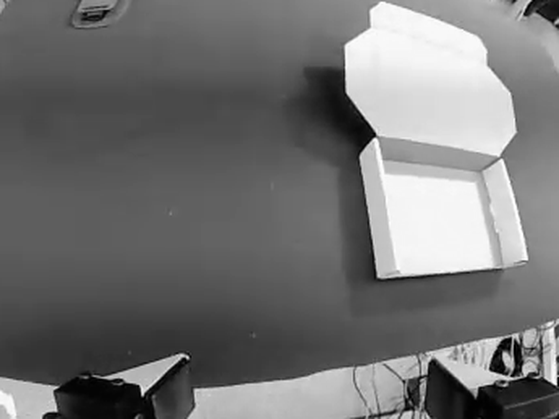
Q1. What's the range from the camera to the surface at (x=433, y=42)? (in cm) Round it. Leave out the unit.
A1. 36

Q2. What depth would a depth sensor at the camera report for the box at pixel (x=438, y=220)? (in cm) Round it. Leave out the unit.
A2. 37

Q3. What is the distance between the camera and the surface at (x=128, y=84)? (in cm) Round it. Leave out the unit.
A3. 35

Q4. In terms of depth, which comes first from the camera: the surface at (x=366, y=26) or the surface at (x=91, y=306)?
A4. surface at (x=91, y=306)

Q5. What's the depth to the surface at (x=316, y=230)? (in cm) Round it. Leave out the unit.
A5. 34

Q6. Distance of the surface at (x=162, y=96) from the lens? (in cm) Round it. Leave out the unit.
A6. 35

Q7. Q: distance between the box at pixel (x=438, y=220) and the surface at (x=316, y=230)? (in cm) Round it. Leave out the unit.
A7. 15

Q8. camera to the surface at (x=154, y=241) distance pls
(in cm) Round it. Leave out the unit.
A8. 30

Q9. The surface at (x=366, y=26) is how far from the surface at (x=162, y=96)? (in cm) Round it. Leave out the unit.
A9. 32

